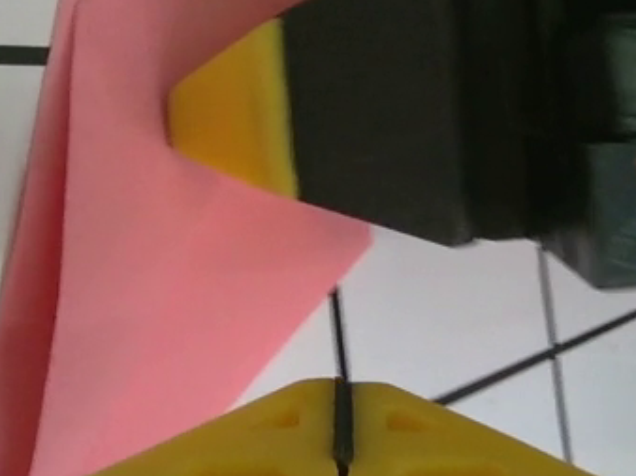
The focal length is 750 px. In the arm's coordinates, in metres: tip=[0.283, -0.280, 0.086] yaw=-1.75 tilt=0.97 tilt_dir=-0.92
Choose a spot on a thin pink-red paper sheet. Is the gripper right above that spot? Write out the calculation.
Thin pink-red paper sheet: at (159, 279)
Going straight down, the gripper lands at: (75, 372)
Error right in the picture ≈ 0.018 m
Error up in the picture ≈ 0.019 m
Picture right, in the arm's axes = (cos(yaw), sin(yaw)) = (cos(-1.75), sin(-1.75)) = (-0.178, -0.984)
Picture up, in the arm's axes = (-sin(yaw), cos(yaw)) = (0.984, -0.178)
Move = error right × picture right + error up × picture up = 0.018 × (-0.178, -0.984) + 0.019 × (0.984, -0.178) = (0.015, -0.021) m
New position = tip + move = (0.283, -0.280) + (0.015, -0.021) = (0.298, -0.301) m
Length of the move = √(0.015² + (-0.021)²) = 0.026 m
Lined up (within 0.02 m)? 0.026 ≥ 0.02, so no
